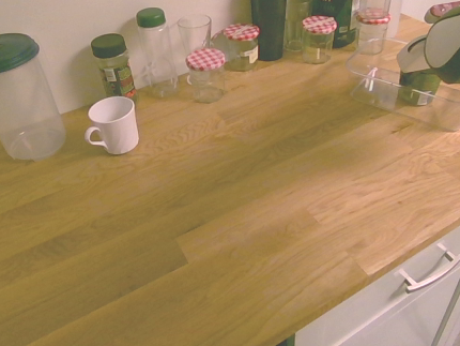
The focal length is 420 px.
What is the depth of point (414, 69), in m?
0.736
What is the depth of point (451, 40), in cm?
53.6
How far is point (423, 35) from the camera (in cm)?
69.1
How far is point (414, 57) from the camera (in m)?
0.700
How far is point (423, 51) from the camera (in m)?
0.685
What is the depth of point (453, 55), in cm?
53.7
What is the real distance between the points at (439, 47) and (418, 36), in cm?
14.7
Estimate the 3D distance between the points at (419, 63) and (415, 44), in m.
0.052
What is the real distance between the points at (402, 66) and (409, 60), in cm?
2.2
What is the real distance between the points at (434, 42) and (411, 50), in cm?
13.6
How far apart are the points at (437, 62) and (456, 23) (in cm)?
5.6
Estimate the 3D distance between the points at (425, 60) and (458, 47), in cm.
18.8
